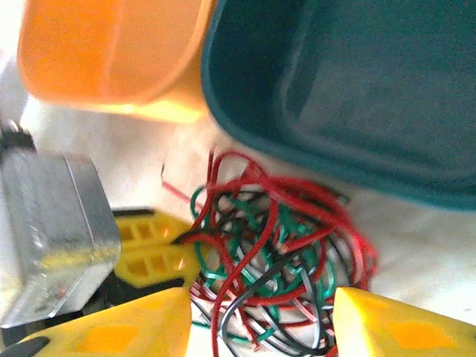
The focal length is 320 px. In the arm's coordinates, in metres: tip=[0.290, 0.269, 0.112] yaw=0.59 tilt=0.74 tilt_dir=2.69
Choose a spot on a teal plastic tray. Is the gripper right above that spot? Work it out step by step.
Teal plastic tray: pixel (383, 87)
Where the gripper would land: (334, 272)
Error right in the picture ≈ 0.033 m
Error up in the picture ≈ 0.104 m
Picture right, in the arm's axes = (cos(yaw), sin(yaw)) = (cos(0.59), sin(0.59)) = (0.831, 0.556)
Picture up, in the arm's axes = (-sin(yaw), cos(yaw)) = (-0.556, 0.831)
Move = error right × picture right + error up × picture up = 0.033 × (0.831, 0.556) + 0.104 × (-0.556, 0.831) = (-0.030, 0.105) m
Target = tip + move = (0.290, 0.269) + (-0.030, 0.105) = (0.260, 0.374) m
Length of the move = √((-0.030)² + 0.105²) = 0.109 m
Lined up (within 0.02 m)? 0.109 ≥ 0.02, so no
